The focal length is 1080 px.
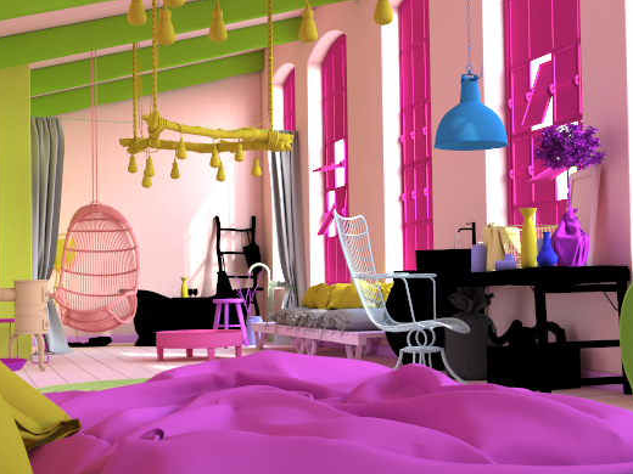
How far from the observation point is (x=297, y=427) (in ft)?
8.06

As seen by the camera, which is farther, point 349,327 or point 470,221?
point 349,327

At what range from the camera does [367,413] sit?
2730mm

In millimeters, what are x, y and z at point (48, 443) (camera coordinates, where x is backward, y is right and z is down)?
(-2647, -646, 499)

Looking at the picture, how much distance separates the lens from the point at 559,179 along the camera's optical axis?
15823 millimetres

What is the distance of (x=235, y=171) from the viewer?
611 inches

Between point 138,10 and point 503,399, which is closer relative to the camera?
point 503,399

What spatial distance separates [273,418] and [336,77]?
10742 millimetres

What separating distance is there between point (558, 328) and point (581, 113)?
1.59 m

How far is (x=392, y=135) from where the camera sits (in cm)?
1103

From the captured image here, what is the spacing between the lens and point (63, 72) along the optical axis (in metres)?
12.7

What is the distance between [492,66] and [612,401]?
3.49 m

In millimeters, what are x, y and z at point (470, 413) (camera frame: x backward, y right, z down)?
(-2482, 357, 411)

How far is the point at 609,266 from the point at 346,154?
20.9 feet

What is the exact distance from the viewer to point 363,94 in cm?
1156

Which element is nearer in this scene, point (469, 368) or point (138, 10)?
point (138, 10)

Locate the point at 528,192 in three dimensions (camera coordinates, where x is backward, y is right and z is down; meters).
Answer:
(-8.51, 1.69, -0.35)

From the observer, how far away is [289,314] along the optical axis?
38.0 feet

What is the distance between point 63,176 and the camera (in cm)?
1480

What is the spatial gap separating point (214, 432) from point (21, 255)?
9647 mm

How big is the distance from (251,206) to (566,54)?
8146 mm

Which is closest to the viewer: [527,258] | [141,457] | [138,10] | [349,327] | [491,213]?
[141,457]

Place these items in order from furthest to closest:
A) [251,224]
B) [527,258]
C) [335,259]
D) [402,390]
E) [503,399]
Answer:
[251,224], [335,259], [527,258], [402,390], [503,399]
